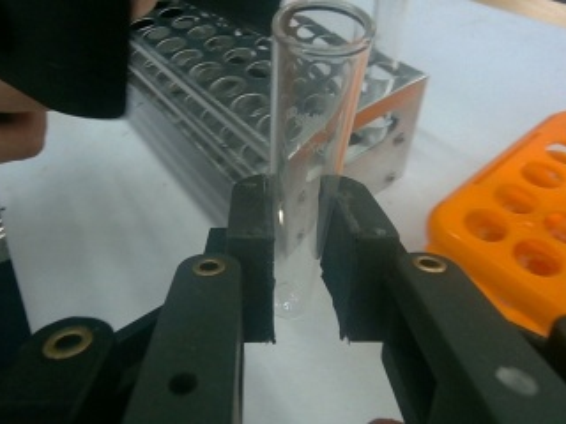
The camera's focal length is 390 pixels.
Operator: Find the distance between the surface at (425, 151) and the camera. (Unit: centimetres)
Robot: about 27.3 centimetres
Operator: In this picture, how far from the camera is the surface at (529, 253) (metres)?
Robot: about 0.160 metres
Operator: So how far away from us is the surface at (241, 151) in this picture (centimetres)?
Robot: about 19.7 centimetres
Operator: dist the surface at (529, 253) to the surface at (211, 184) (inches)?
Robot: about 7.3 inches
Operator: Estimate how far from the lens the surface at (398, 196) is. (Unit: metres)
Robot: about 0.247 metres
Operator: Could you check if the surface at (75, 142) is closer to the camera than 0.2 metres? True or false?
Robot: false
